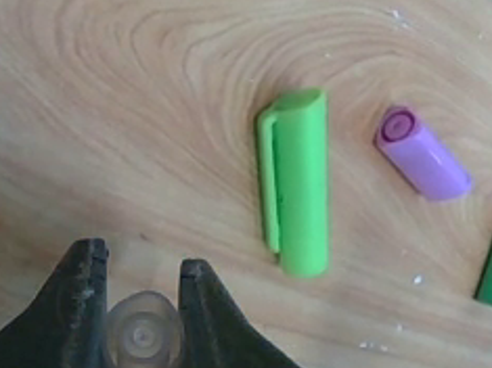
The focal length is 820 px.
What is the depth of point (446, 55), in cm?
21.7
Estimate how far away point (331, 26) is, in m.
0.19
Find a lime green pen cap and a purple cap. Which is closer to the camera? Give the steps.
Lime green pen cap: pixel (292, 124), depth ≈ 17.3 cm
Purple cap: pixel (403, 139), depth ≈ 19.9 cm
Comparison: 17.3 < 19.9
Closer: lime green pen cap
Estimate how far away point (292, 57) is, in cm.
18.1
